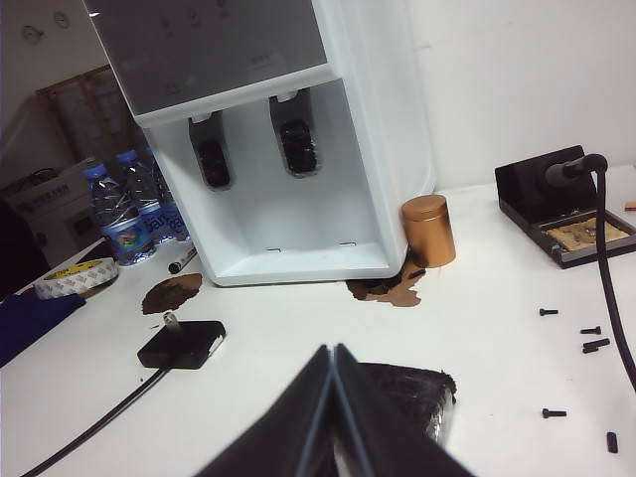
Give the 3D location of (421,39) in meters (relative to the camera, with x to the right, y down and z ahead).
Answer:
(0.121, -0.244, 0.560)

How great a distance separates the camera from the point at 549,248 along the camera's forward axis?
418 millimetres

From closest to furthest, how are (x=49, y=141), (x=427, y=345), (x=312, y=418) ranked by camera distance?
(x=312, y=418) < (x=427, y=345) < (x=49, y=141)

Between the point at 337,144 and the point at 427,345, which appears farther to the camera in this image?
the point at 337,144

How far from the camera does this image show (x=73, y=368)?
0.499 meters

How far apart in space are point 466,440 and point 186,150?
0.392 m

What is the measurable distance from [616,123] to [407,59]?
0.860 ft

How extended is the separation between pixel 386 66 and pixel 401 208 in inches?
5.53

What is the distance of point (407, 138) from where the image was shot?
501mm

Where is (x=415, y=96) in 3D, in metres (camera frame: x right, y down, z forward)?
(0.111, -0.169, 0.546)

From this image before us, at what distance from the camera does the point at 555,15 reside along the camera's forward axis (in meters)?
0.508

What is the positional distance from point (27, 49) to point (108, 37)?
6.842 feet

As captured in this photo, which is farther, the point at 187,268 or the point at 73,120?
the point at 73,120

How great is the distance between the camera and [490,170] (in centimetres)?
61.3

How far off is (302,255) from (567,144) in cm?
36.1

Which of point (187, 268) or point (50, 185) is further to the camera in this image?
point (50, 185)

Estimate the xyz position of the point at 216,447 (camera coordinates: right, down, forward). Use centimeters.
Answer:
(-7.8, 15.2, 32.9)

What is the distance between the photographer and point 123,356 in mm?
489

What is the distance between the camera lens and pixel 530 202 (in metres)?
0.460

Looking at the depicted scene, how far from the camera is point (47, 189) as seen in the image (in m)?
1.730

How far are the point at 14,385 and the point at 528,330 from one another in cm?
53.1

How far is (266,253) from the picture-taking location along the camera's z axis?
1.849 feet

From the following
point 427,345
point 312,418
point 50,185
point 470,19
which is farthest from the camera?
point 50,185
